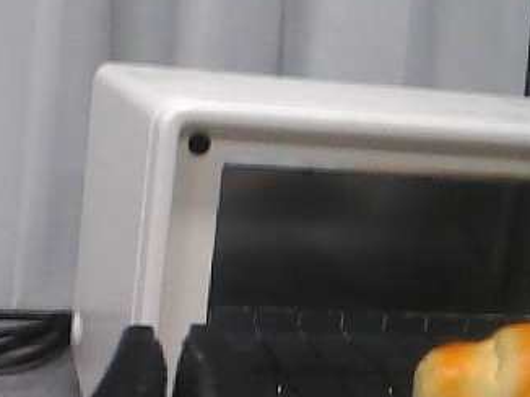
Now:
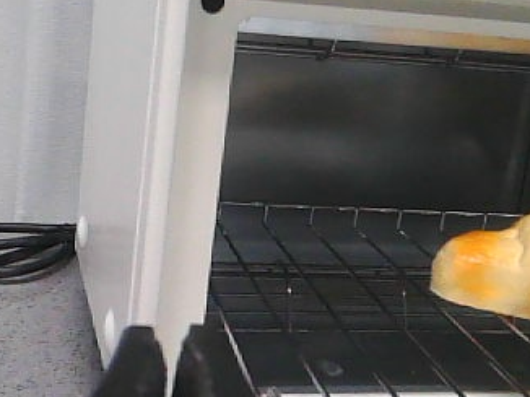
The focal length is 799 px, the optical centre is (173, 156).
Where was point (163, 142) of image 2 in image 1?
[157, 263]
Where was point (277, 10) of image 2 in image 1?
[263, 142]
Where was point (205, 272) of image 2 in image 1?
hidden
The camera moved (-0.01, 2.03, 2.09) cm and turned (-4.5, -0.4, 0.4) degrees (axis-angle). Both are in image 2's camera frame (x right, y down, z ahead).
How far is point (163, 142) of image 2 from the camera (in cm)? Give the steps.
Match in image 1: (157, 263)
Lens distortion: small
With the camera's turn undone = (157, 263) rotated by (4.5, 0.4, -0.4) degrees = (163, 200)
Shift in y = 200 - 142 = 58 px
Pixels from centre = 200 - 156 = 44 px
Depth = (focal length × move down - pixels from centre × move ahead) / shift = (799 × 2.03 - 44 × 2.09) / 58 = (1621.97 - 91.96) / 58 = 1530.01 / 58 = 26.4 cm
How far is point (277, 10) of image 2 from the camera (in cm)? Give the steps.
Match in image 1: (263, 142)
Lens distortion: small
With the camera's turn undone = (263, 142) rotated by (4.5, 0.4, -0.4) degrees = (269, 78)
Shift in y = 78 - 10 = 68 px
Pixels from centre = 78 - 156 = -78 px
Depth = (focal length × move down - pixels from centre × move ahead) / shift = (799 × 2.03 - (-78) × 2.09) / 68 = (1621.97 - (-163.02)) / 68 = 1784.99 / 68 = 26.2 cm
